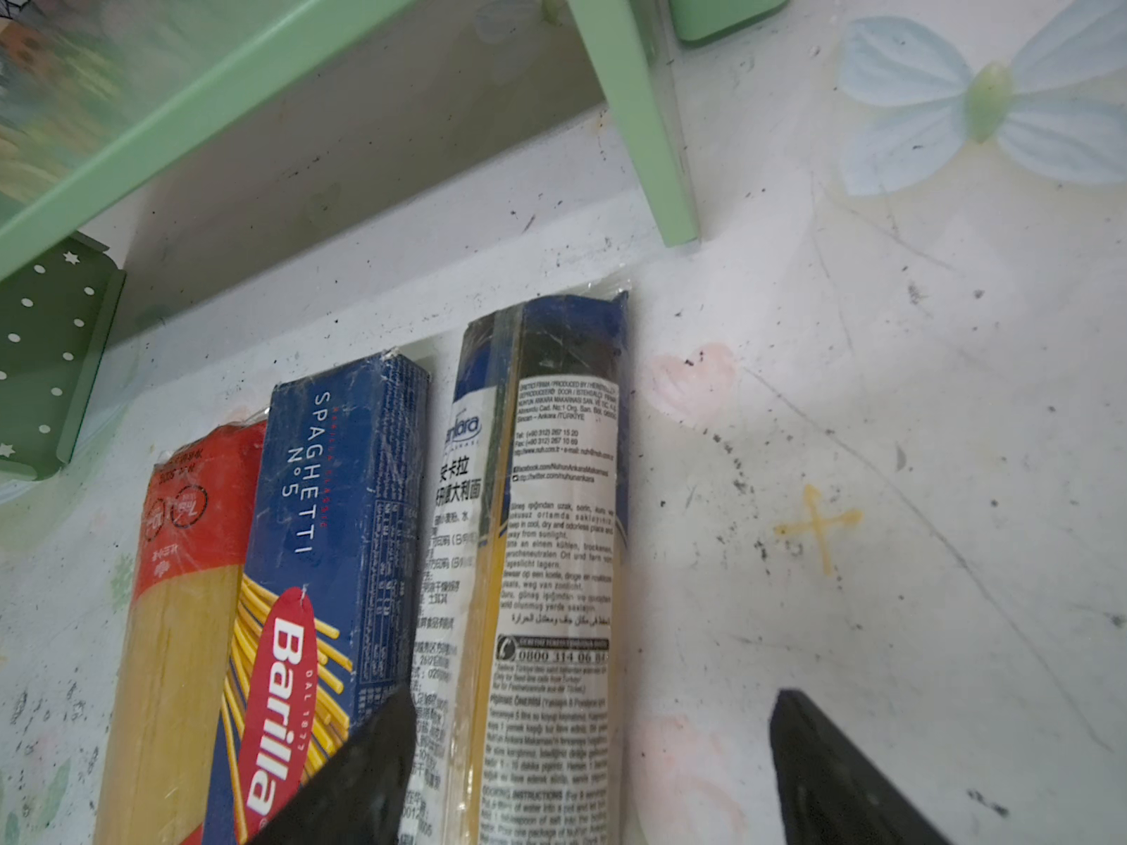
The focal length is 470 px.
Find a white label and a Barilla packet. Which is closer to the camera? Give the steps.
White label: pixel (548, 731), depth ~ 13.5 cm
Barilla packet: pixel (322, 635), depth ~ 17.9 cm
Depths: 13.5 < 17.9
Answer: white label
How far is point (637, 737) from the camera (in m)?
0.155
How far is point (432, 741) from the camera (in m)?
0.149
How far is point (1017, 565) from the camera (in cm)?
12.8
